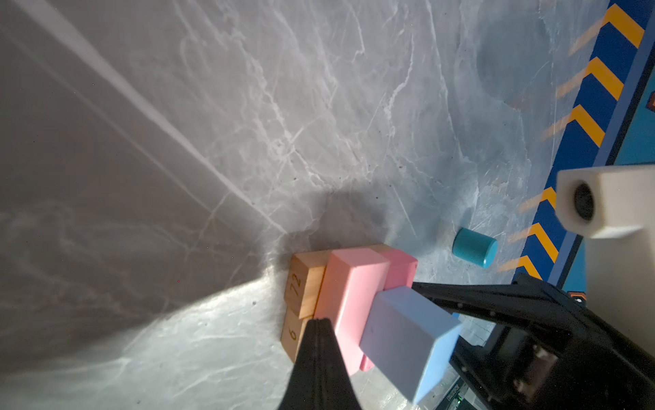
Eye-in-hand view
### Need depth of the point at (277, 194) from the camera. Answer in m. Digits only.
0.10

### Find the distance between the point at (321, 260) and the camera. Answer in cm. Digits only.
11

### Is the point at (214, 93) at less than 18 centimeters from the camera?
yes

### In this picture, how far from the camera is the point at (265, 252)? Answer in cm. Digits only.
10

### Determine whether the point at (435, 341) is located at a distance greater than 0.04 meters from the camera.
yes

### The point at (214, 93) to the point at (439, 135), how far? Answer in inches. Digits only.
6

